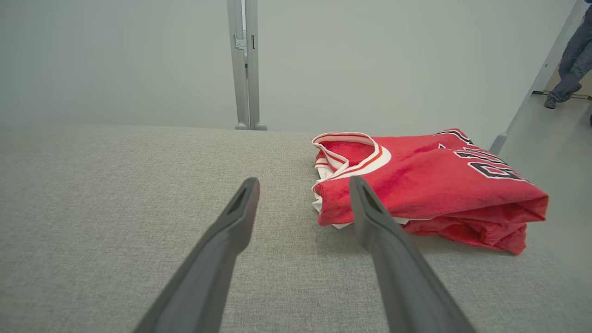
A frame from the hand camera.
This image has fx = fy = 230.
### how far away is the spot at pixel (276, 145) from the camera in this shot
Options: 78 millimetres | 36 millimetres | 362 millimetres | 168 millimetres
362 millimetres

### how far away is the spot at pixel (498, 243) from the camera in this shot
Options: 137 millimetres | 218 millimetres
218 millimetres

### how far away is the spot at pixel (244, 272) from the camera in this shot
Options: 385 millimetres | 186 millimetres
186 millimetres

### how far away is the spot at pixel (319, 26) from the camera in this shot
Options: 1162 millimetres | 2367 millimetres | 4819 millimetres | 571 millimetres
571 millimetres

### how far away is the spot at pixel (91, 310) from the camera in this shot
Options: 153 millimetres | 93 millimetres | 251 millimetres | 410 millimetres
153 millimetres

### how far away is the spot at pixel (208, 85) from the camera in this shot
Options: 632 millimetres | 190 millimetres | 346 millimetres
632 millimetres

